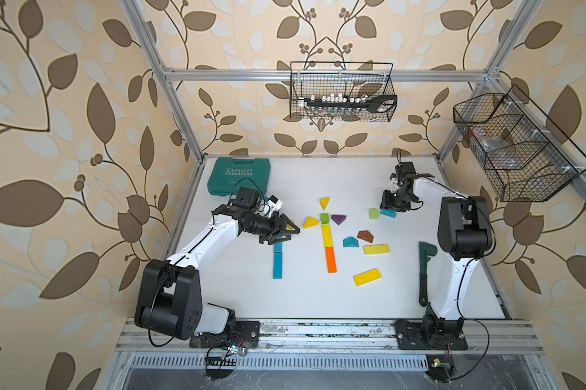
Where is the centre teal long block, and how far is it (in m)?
(277, 254), 0.912 m
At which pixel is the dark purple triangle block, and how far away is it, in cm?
(339, 219), 98.6 cm
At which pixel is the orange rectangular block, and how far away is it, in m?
(330, 256), 0.908 m
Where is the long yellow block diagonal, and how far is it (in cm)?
(326, 229), 98.6 cm
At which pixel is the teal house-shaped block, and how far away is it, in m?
(350, 242), 0.923 m
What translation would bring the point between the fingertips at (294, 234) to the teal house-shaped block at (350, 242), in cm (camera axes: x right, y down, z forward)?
19.9, 5.2, 11.4
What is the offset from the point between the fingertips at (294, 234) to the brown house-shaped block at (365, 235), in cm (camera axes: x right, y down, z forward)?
25.7, 2.9, 13.2
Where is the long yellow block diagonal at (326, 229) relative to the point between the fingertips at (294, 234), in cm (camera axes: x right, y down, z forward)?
11.6, 1.6, 17.6
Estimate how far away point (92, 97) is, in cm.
65.1
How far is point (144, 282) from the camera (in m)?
0.436
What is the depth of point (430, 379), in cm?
68.5
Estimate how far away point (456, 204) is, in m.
0.569
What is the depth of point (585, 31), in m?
0.624
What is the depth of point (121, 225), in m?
0.748
